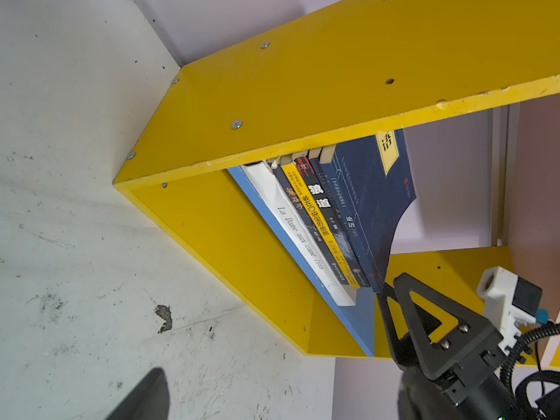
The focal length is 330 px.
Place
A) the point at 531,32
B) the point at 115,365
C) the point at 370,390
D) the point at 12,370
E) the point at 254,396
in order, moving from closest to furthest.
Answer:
the point at 531,32
the point at 12,370
the point at 115,365
the point at 254,396
the point at 370,390

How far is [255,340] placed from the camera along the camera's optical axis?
52.8 cm

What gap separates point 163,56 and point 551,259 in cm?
51.4

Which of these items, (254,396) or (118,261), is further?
(254,396)

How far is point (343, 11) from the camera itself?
0.331m

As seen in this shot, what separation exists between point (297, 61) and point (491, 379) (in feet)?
1.036

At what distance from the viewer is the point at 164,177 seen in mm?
307

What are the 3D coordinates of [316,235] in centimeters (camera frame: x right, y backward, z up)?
(3.7, -33.5, -2.4)

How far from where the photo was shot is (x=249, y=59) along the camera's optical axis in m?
0.364

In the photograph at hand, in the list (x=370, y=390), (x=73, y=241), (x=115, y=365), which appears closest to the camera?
(x=73, y=241)

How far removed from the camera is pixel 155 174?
0.308 metres

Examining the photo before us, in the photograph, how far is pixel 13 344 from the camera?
0.247m

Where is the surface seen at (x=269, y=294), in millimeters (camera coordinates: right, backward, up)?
(-18, -565, -133)

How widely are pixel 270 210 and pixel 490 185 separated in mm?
411

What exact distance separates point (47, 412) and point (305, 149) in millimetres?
272

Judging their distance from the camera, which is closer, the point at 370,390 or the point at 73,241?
the point at 73,241

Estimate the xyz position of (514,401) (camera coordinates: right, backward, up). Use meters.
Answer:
(0.204, -0.286, -0.155)

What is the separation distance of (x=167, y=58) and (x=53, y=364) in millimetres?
336

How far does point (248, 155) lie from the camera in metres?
0.263

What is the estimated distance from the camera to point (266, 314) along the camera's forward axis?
0.548m

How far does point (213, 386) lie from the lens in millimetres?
429

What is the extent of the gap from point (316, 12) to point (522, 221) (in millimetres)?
398

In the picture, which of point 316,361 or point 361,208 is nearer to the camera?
point 361,208
